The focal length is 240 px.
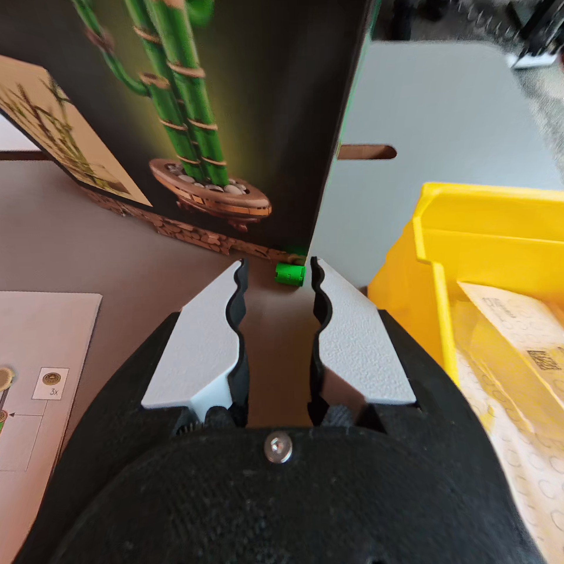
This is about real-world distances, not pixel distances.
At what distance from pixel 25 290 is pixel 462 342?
312mm

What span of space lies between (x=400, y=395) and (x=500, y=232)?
0.354 ft

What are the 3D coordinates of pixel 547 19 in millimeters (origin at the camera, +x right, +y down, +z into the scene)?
(1462, -1446, 1302)

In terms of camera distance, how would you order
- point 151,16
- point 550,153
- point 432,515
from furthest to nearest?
point 550,153 → point 151,16 → point 432,515

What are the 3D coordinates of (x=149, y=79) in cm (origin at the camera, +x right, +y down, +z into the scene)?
(-4.5, -6.9, 8.1)

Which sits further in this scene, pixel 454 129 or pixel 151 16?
pixel 454 129

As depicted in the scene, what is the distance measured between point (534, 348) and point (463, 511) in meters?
0.127

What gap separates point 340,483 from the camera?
0.045m

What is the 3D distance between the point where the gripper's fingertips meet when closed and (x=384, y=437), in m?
0.114

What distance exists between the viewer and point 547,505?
0.299 ft

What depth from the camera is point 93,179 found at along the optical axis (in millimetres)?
165

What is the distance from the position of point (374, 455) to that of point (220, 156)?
115 millimetres

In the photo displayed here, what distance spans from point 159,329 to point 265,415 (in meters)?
0.112

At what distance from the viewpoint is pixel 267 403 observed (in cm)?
16.4

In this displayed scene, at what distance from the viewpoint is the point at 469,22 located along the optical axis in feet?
4.754

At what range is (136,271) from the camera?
193 mm

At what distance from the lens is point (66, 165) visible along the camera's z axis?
0.531 ft

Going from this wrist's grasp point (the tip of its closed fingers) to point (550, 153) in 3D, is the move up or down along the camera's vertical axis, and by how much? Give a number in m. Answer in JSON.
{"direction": "up", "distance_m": 0.114}

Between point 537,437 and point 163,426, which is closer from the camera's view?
point 163,426

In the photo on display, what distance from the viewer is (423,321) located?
0.093 metres

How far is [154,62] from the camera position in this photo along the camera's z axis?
75 mm

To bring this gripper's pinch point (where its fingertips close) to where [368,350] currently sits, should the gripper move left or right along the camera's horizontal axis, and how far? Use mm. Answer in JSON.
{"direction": "right", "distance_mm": 30}

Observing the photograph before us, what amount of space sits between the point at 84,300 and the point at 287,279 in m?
0.159

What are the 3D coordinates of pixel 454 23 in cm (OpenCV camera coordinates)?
(105.7, -158.6, 144.9)

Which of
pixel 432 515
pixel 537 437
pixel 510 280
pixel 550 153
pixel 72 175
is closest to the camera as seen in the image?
pixel 432 515

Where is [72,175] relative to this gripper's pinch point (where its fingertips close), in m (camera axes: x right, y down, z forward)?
(-0.152, -0.065, 0.021)

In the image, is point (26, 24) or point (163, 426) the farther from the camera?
point (26, 24)
